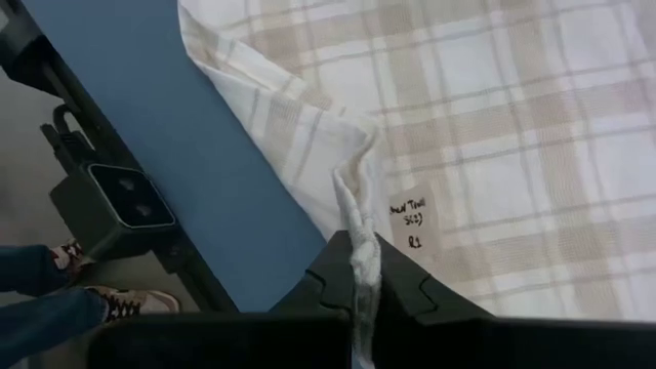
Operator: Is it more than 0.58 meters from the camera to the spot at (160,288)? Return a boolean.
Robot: True
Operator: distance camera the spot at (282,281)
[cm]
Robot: Somewhere near 20.2 centimeters.
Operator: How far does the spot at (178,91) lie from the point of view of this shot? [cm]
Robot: Depth: 22.1 centimeters.
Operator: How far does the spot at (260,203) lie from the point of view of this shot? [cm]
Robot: Estimated at 20.8 centimeters.
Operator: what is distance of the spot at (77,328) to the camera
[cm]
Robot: 88.6 centimeters, roughly.
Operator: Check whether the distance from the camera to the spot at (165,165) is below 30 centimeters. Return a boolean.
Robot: True
